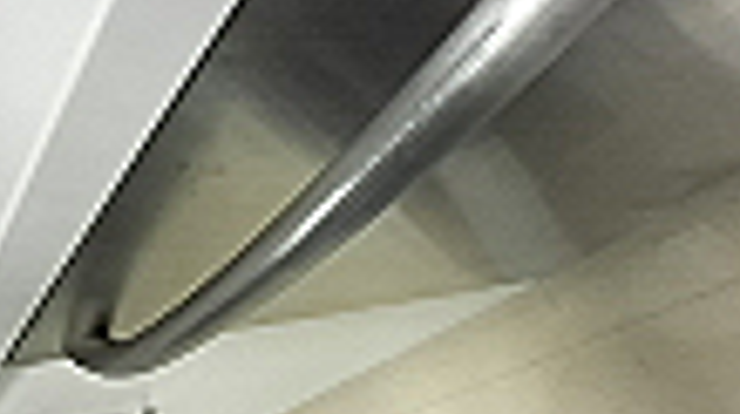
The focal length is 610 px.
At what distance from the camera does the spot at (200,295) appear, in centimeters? 28.2
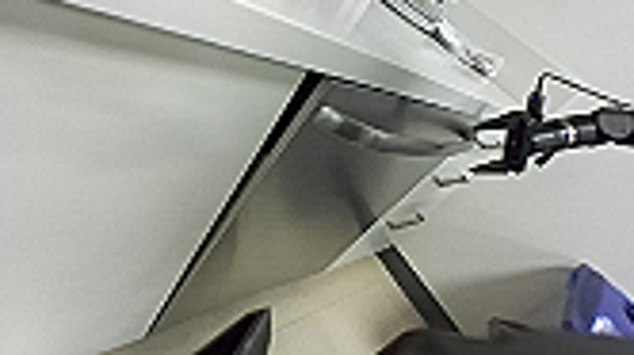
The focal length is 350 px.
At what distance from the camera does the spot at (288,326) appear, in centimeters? 113.3
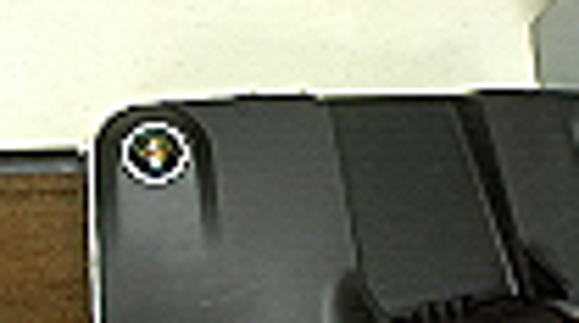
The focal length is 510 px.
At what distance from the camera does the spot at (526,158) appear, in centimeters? 55.6
